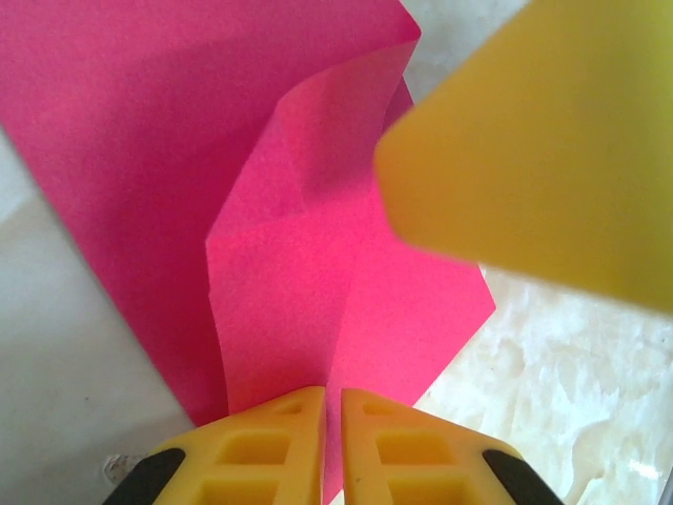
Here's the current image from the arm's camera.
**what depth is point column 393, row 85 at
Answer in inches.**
4.5 inches

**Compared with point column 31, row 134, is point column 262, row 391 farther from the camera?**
Yes

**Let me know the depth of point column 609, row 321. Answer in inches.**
7.5 inches

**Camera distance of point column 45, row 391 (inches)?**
2.7 inches

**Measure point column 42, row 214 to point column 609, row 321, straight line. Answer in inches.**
8.6 inches

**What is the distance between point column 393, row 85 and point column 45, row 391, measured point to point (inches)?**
4.2 inches

